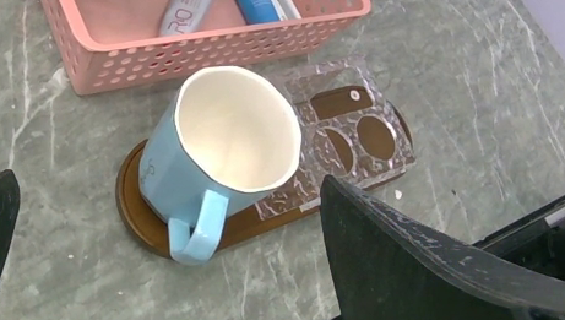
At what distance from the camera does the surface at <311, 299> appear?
~0.456 m

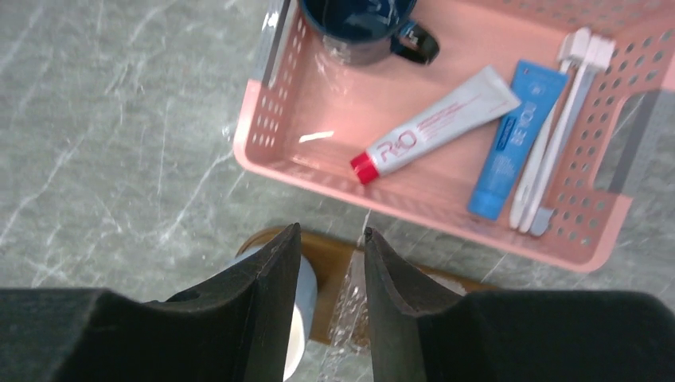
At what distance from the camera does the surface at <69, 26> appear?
~0.343 m

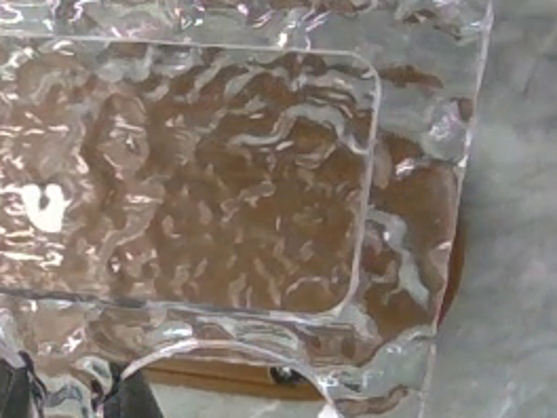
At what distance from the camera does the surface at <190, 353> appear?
~0.130 m

